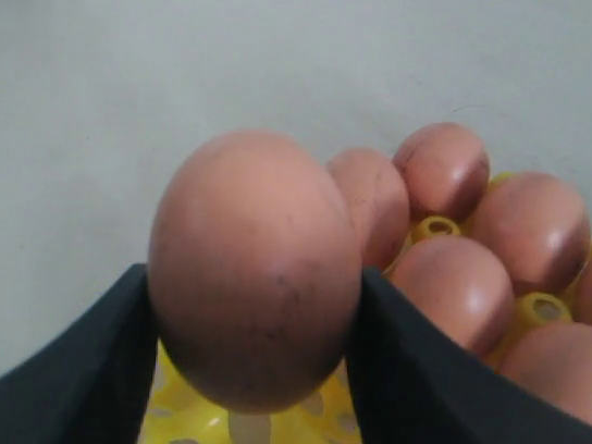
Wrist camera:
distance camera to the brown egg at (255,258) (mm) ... 90
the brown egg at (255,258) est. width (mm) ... 40
